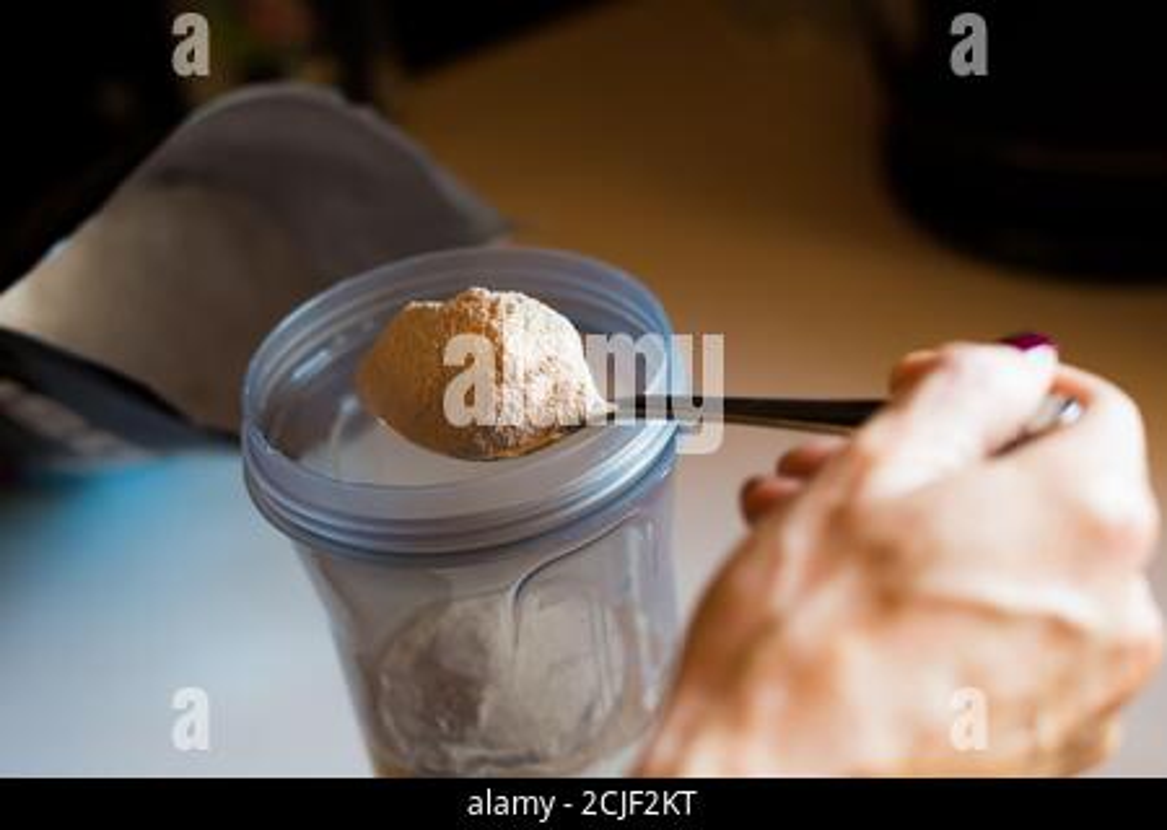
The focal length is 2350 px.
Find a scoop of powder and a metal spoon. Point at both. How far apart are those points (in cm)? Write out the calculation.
Scoop of powder: pixel (486, 364), depth: about 51.2 cm
Metal spoon: pixel (800, 411), depth: about 49.6 cm
Difference across the image: about 6.8 cm
Depth difference = 51.2 - 49.6 = 1.6 cm
Straight-line distance = sqrt(difference across the image^2 + depth difference^2) = sqrt(6.8^2 + 1.6^2) = 7.0 cm
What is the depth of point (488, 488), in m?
0.51
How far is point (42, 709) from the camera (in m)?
0.62
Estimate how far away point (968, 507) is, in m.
0.43
